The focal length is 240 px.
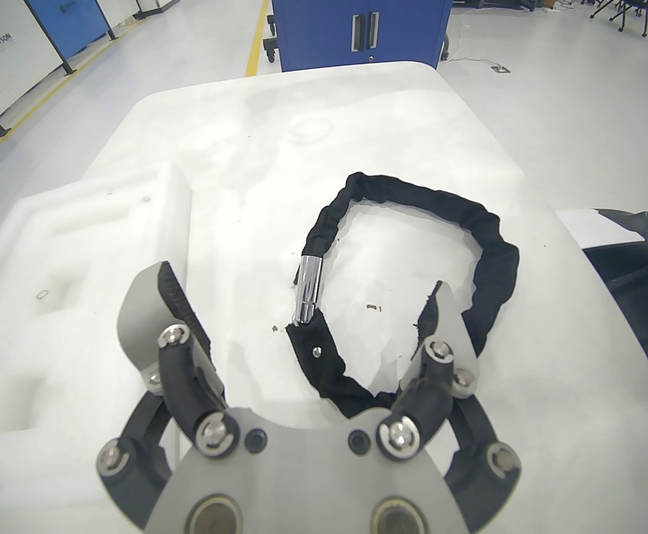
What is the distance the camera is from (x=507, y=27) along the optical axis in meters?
2.340

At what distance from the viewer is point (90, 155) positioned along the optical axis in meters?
1.535

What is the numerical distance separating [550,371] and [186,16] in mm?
5652

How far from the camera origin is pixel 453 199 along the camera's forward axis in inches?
8.89

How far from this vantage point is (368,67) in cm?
46.5

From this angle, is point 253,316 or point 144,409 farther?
point 253,316

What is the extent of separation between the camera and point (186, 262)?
0.805 feet

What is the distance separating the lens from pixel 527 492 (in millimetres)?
127

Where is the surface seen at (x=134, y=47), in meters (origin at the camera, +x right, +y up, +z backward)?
(-2.294, 2.940, -2.878)

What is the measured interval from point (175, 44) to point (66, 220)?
377.2 cm

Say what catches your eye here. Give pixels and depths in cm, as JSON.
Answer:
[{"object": "blue cabinet", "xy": [362, 30], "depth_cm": 81.5}]

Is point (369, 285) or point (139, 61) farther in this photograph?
point (139, 61)

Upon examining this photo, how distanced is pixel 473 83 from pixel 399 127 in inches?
82.29

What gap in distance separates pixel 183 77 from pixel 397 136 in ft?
8.617

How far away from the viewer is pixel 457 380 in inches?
3.20

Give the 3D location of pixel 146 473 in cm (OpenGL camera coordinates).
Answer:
(-4.6, -5.7, -6.4)

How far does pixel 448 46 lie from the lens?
2089mm

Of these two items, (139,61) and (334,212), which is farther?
(139,61)
